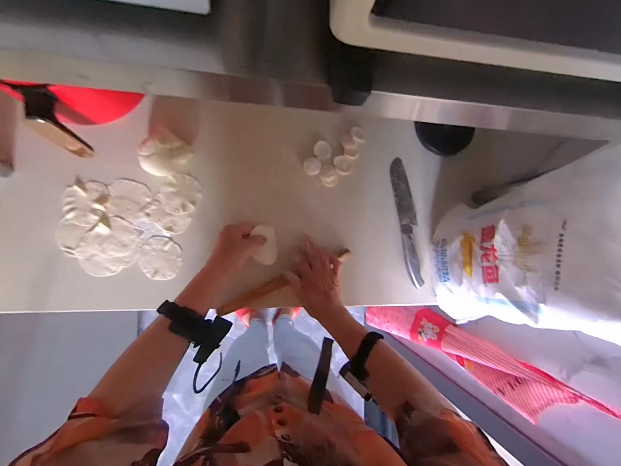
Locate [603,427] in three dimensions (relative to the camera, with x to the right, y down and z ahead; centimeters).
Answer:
(48.0, 31.9, 42.8)

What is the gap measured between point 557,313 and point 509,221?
0.142 metres

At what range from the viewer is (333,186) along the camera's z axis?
0.589m

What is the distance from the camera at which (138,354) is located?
34.1 centimetres

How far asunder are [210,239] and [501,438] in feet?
2.563

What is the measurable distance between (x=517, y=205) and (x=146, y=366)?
57.7 cm

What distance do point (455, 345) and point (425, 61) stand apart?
67.9 centimetres

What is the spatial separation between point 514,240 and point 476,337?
0.381 m

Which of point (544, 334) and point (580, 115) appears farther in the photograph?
point (544, 334)

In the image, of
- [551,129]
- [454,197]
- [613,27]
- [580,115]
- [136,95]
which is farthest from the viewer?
[454,197]

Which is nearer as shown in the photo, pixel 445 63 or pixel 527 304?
pixel 527 304

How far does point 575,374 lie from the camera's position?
1.523 ft

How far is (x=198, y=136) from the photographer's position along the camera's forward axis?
54.1 centimetres

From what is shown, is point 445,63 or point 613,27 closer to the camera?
point 613,27

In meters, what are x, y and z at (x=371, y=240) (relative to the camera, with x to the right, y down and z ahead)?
(0.143, 0.016, 0.608)

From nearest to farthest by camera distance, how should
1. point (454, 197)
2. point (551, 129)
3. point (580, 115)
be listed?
point (580, 115) → point (551, 129) → point (454, 197)

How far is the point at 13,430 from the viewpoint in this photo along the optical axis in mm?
516

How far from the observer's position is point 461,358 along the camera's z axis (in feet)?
2.309

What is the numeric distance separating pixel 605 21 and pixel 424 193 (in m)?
0.353

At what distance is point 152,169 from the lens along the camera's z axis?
0.501 m

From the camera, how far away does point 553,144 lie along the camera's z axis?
50.6 centimetres

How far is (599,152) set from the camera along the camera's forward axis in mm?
338

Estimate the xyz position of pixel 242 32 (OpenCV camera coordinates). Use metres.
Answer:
(-0.129, -0.383, 0.499)
